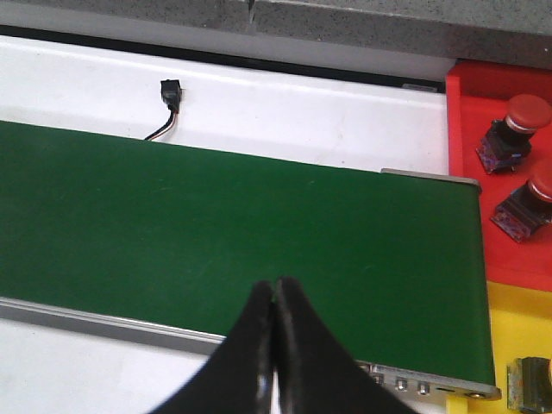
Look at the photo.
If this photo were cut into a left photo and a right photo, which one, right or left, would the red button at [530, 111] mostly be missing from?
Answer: left
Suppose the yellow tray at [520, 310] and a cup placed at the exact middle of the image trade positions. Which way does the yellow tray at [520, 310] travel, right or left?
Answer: left
